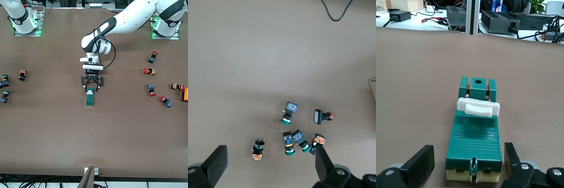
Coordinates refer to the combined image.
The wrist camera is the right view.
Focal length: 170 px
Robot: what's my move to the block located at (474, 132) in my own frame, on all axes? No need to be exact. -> right: 6 mm, up: 25 mm and back: 19 mm
